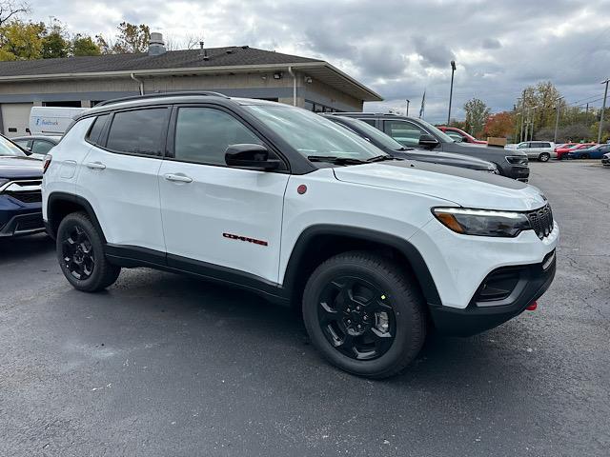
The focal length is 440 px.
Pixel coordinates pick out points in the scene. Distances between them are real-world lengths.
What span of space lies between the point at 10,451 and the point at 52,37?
164 ft

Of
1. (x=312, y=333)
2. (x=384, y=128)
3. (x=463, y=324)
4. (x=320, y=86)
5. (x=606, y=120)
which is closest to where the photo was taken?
(x=463, y=324)

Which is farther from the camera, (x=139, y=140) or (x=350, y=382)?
(x=139, y=140)

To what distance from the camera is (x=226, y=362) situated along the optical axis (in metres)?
3.09

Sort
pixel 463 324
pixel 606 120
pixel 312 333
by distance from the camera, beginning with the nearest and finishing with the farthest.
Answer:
pixel 463 324 → pixel 312 333 → pixel 606 120

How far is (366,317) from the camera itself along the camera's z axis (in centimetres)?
282

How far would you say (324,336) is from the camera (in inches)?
118

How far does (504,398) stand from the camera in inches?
106

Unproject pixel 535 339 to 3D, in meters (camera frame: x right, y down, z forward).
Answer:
(1.80, 0.87, 3.47)

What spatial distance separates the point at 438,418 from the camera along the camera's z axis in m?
2.51

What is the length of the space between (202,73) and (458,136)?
1090 cm

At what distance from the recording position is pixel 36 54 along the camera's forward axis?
41.0m

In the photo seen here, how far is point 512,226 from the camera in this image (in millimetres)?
2480

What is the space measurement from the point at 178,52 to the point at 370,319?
23.6m

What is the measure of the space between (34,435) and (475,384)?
2.58 m

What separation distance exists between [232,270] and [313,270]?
0.62 metres

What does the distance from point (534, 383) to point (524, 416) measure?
0.42 m

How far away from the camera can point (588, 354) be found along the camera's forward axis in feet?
10.6

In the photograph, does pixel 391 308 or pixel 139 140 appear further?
pixel 139 140

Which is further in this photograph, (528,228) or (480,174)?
(480,174)

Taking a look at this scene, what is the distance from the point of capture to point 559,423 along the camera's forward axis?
2.46m

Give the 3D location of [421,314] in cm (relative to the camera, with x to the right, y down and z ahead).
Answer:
(70, 51, 264)

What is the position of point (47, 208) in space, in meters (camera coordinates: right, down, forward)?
(-2.65, -0.20, 4.55)
